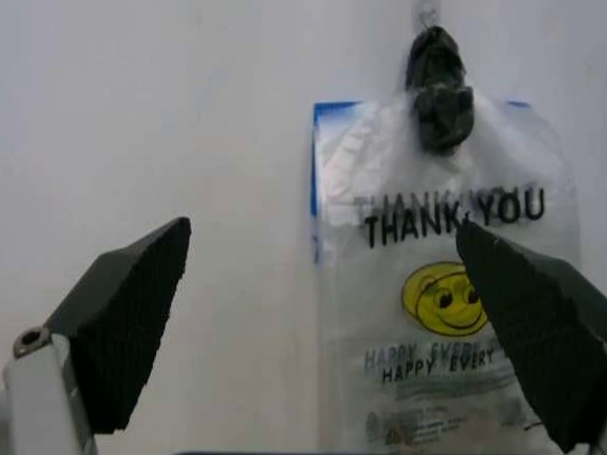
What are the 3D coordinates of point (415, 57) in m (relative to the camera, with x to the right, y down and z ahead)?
(0.141, -0.160, 0.433)

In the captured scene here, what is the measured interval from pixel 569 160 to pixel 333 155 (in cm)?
37.2

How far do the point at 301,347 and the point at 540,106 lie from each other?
1.389 ft

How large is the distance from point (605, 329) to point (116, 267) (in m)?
0.117

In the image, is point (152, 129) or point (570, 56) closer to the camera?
point (152, 129)

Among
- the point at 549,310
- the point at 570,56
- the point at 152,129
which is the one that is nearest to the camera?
the point at 549,310

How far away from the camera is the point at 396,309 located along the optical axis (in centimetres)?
43.4

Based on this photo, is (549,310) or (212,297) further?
(212,297)

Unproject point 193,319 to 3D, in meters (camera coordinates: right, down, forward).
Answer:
(-0.141, 0.088, 0.432)

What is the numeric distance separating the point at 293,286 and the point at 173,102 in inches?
8.90

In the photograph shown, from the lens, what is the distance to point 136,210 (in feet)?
1.329

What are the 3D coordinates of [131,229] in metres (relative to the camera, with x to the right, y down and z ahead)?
(-0.209, 0.001, 0.406)

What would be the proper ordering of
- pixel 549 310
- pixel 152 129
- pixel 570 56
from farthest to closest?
1. pixel 570 56
2. pixel 152 129
3. pixel 549 310

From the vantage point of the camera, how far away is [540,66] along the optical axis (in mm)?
486

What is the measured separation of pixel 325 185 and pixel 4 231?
373 millimetres

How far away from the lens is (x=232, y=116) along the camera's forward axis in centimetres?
41.4

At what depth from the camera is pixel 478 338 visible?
439 millimetres

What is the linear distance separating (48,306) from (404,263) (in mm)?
436

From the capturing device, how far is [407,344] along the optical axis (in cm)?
43.6

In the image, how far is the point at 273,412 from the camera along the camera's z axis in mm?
463

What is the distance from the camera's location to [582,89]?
0.504 metres

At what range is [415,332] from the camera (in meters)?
0.437
